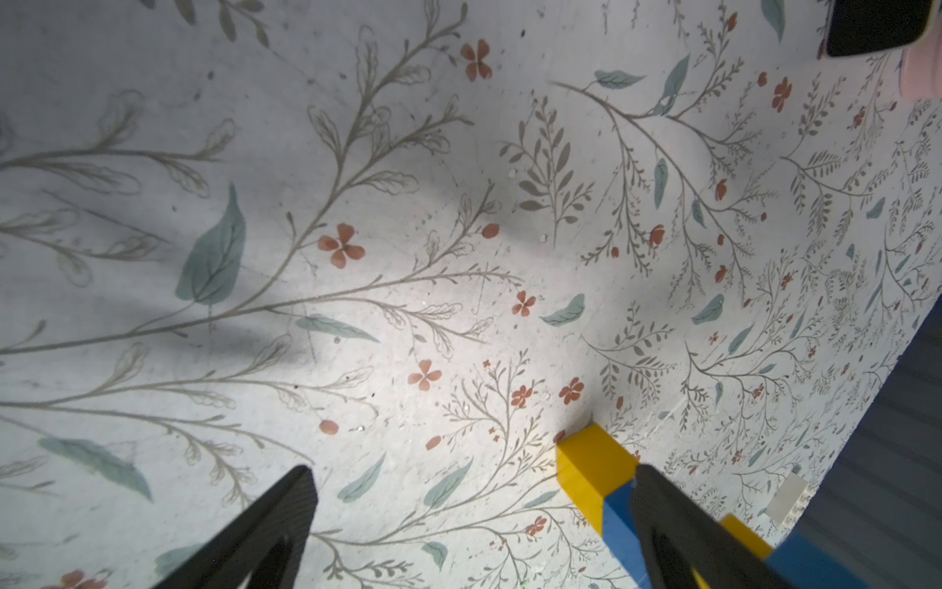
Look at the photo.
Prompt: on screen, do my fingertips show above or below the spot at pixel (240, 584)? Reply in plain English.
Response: The fingertips appear above the spot at pixel (240, 584) in the photo.

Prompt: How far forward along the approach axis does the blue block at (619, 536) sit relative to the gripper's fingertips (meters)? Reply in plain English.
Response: The axial distance from the jaws to the blue block at (619, 536) is 0.033 m.

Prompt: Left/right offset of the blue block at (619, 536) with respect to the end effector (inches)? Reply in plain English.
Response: To be in line with the blue block at (619, 536), the fingertips should slide 3.0 in right.

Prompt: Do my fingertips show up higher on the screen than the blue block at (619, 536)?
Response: Yes.

